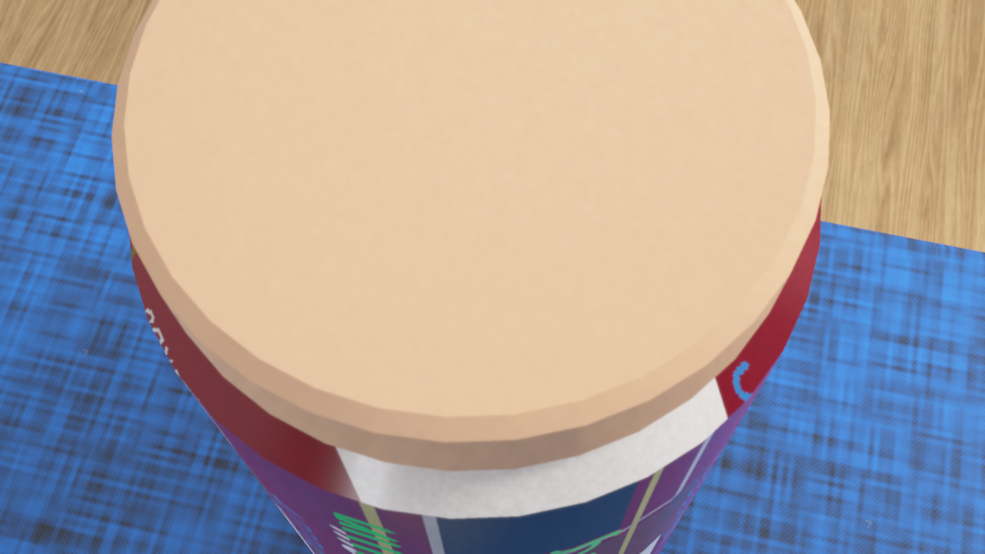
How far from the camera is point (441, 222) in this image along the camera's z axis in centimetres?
12.3

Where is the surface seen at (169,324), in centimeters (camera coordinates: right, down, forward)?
(-3.9, 0.6, 13.8)

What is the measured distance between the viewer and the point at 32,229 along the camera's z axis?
0.295 meters

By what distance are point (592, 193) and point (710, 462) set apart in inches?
2.11

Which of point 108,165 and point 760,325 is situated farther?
point 108,165

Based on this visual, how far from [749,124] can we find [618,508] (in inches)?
1.93

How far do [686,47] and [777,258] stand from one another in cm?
2.8

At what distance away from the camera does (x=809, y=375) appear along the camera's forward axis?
0.276 metres

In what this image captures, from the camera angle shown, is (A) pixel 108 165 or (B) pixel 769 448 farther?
(A) pixel 108 165

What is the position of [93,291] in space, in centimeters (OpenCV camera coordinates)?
(-9.9, 0.4, 28.7)

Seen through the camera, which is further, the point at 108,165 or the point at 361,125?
the point at 108,165

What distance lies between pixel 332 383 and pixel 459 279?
1.7 cm

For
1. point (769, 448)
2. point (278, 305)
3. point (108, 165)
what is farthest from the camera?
point (108, 165)

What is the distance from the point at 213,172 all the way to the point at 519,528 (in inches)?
2.13

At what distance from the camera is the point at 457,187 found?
0.410 feet

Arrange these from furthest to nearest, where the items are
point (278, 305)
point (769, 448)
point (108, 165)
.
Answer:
point (108, 165) > point (769, 448) > point (278, 305)

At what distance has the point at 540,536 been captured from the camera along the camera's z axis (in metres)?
0.143

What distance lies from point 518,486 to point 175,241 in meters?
0.046

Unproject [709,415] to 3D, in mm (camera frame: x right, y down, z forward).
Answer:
(25, 16, 133)

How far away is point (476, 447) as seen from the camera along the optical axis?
0.384 feet

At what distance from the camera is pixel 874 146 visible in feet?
4.036

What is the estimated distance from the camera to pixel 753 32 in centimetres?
13.3

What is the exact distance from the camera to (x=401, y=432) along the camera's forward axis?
11.5 cm
